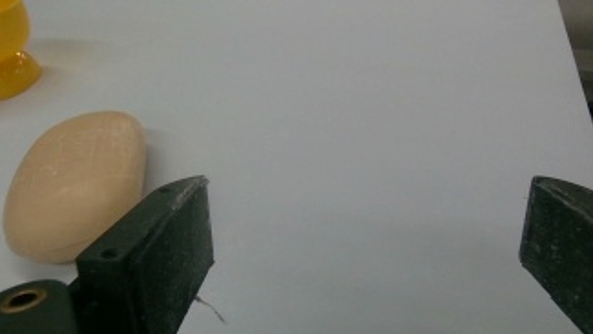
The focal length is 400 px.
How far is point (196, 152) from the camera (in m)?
0.207
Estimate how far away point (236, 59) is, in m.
0.283
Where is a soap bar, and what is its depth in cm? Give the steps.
Position in the image: (75, 185)
Edges: (8, 239), (139, 126)
Span in the image = sqrt((139 - 8)**2 + (239 - 126)**2) = 173 px
Actual span ~ 7.1 cm
Depth = focal length * actual span / span in the image = 400 * 7.1 / 173 = 16.4 cm
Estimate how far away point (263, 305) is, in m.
0.138
